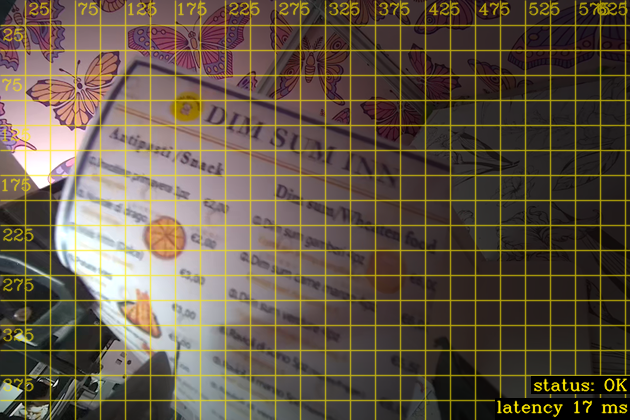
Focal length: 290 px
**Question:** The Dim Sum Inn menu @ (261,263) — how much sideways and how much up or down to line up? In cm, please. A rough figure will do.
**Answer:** left: 1, up: 3

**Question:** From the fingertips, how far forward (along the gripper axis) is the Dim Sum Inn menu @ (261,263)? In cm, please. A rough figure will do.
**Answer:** 1

